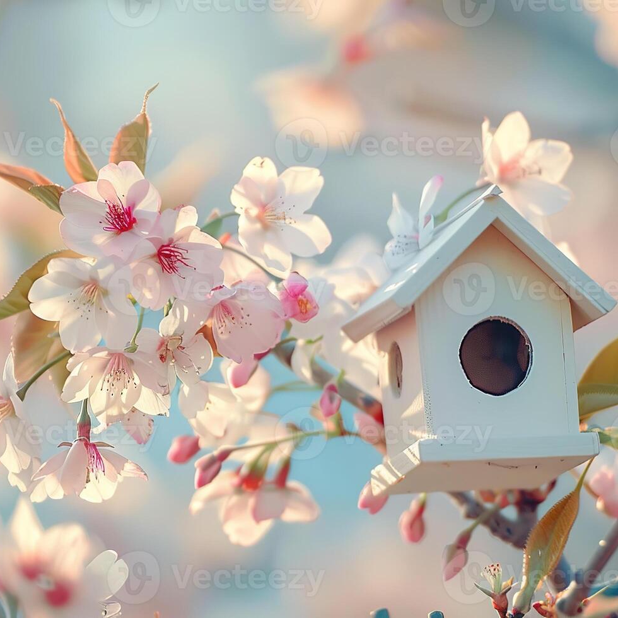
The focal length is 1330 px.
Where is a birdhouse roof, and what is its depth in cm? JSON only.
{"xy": [453, 248], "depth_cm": 41.5}
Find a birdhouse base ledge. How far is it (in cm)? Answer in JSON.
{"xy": [482, 464], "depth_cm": 40.4}
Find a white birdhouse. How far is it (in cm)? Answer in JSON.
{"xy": [479, 355], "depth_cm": 42.7}
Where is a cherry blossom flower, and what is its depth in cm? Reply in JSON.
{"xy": [254, 506], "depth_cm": 45.5}
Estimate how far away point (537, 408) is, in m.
0.41
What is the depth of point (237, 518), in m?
0.46
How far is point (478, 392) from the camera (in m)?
0.41
